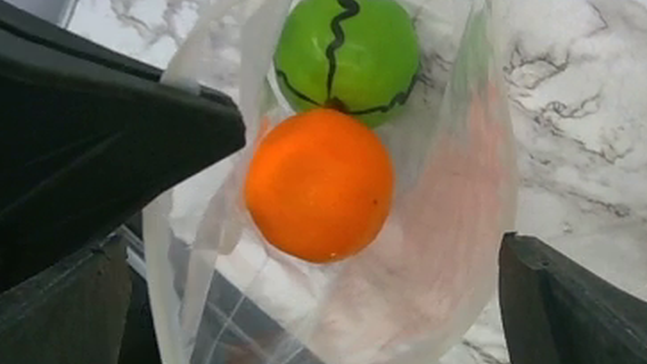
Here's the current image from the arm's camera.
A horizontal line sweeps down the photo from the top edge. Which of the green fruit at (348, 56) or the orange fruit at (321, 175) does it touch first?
The green fruit
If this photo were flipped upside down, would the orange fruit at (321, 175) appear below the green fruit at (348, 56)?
No
